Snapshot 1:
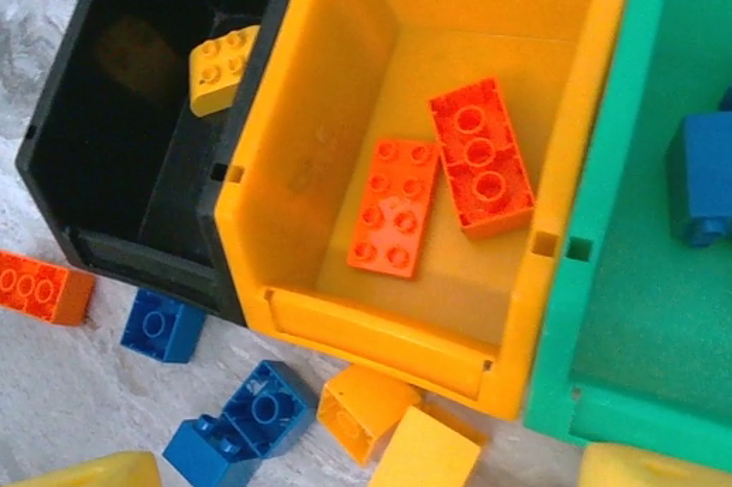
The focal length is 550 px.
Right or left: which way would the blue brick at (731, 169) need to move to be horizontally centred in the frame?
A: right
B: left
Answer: B
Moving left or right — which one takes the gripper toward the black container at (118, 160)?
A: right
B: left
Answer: B
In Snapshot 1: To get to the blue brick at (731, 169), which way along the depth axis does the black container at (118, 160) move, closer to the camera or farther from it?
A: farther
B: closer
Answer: B
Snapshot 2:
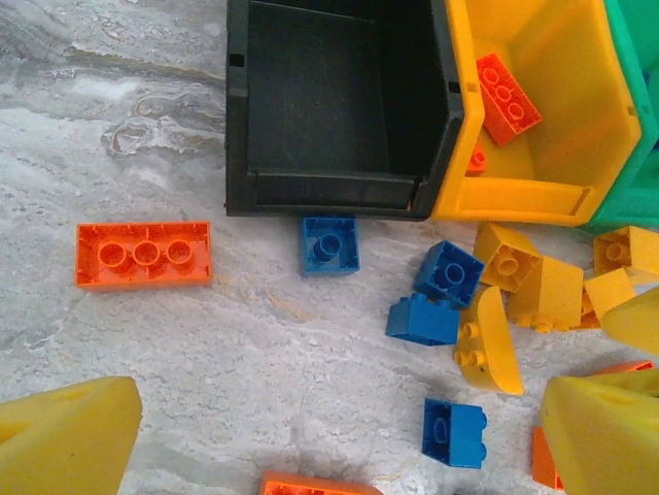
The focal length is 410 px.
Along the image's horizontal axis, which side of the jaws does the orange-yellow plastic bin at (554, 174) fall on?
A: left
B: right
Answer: B
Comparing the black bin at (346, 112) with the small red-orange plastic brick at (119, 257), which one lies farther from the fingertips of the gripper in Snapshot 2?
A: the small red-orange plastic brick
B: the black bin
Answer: B
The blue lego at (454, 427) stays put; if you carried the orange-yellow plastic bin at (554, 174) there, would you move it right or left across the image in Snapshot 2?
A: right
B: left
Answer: B
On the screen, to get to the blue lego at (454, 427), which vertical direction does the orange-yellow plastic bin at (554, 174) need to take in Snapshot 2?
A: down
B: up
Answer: A
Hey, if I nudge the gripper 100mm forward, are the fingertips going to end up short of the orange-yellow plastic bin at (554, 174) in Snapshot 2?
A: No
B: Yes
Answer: B
